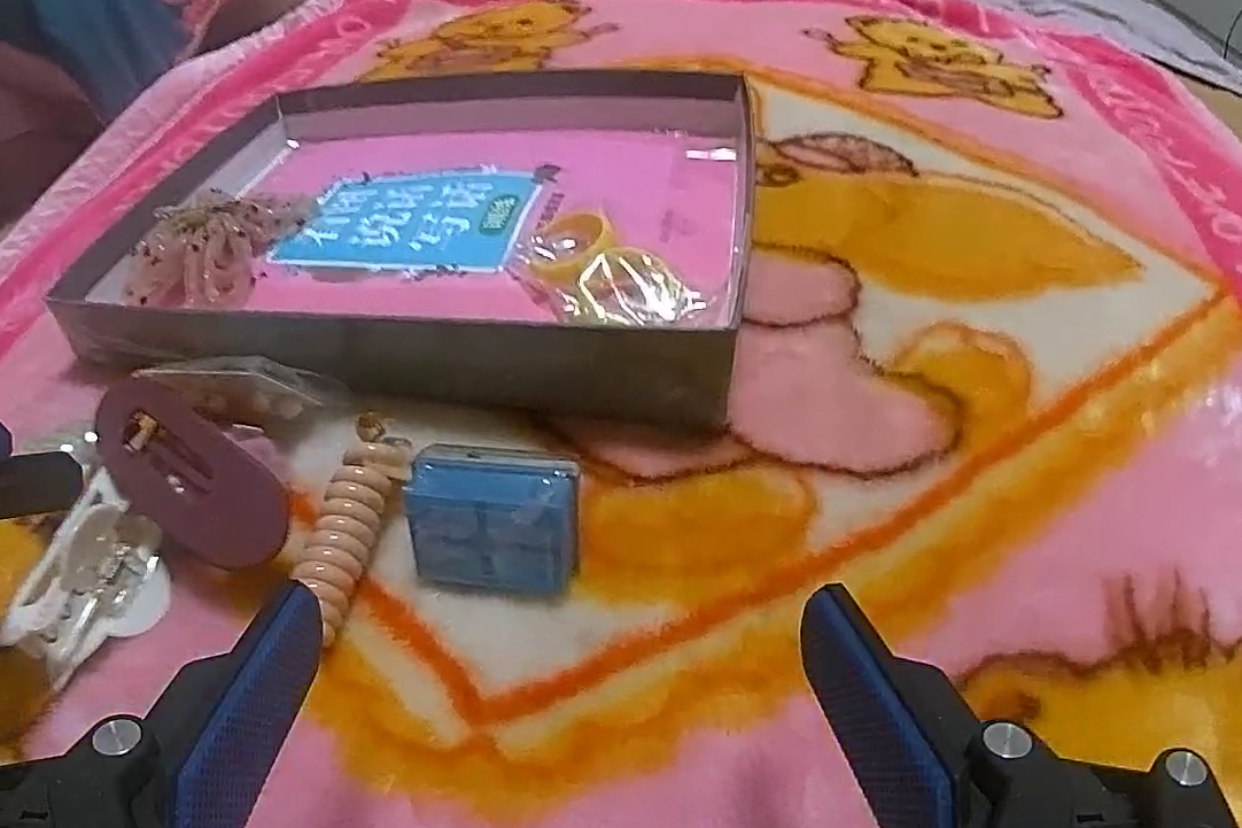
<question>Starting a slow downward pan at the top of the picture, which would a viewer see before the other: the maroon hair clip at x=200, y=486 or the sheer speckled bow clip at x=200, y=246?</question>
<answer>the sheer speckled bow clip</answer>
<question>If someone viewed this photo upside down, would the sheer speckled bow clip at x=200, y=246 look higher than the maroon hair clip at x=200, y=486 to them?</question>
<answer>no</answer>
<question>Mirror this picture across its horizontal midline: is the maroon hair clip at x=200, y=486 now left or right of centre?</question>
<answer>left</answer>
